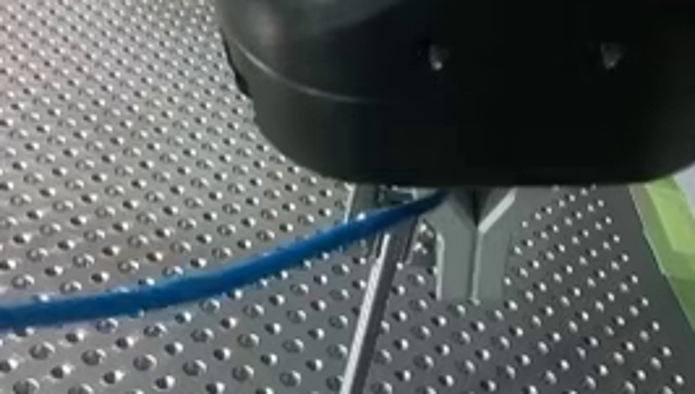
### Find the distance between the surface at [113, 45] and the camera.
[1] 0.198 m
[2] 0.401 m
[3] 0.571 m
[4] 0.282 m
3

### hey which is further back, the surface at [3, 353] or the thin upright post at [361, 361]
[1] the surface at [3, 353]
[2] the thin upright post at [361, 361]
1

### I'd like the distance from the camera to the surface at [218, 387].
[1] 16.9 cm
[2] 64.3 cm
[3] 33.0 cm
3

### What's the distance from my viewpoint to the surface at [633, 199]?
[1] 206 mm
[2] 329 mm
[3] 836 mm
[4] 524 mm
4

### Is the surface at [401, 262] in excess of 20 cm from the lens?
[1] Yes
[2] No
1

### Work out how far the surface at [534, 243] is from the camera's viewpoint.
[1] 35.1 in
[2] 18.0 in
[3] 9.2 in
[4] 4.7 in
2

